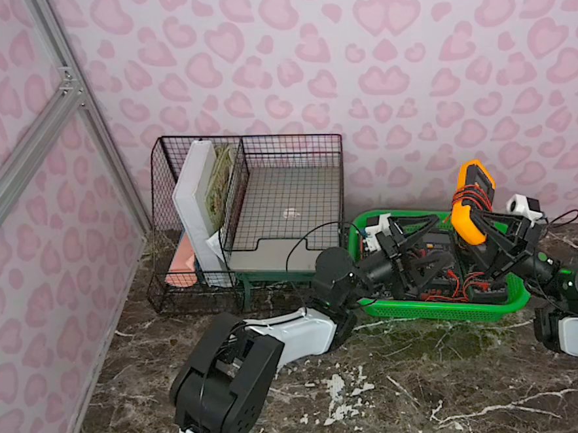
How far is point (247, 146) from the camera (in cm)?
109.2
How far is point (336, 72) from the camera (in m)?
0.975
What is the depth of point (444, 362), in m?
0.988
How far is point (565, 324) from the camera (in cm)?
72.0
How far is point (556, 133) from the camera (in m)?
1.075
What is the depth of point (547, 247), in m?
1.188
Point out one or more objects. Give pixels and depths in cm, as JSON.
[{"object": "black wire desk organizer", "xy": [239, 208], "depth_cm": 105.3}, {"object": "white upright folder", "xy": [201, 196], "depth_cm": 95.7}, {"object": "pink notebook", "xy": [180, 274], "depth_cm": 104.5}]
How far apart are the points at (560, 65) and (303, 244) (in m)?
0.615
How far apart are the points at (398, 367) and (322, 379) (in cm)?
15.4
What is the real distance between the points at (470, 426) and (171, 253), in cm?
78.1
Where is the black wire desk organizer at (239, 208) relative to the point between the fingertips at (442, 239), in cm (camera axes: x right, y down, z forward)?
-39.4, -8.0, 23.2
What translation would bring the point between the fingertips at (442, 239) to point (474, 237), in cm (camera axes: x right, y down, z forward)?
3.8, -0.1, -6.3
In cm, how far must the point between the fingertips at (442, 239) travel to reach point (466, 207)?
8.7
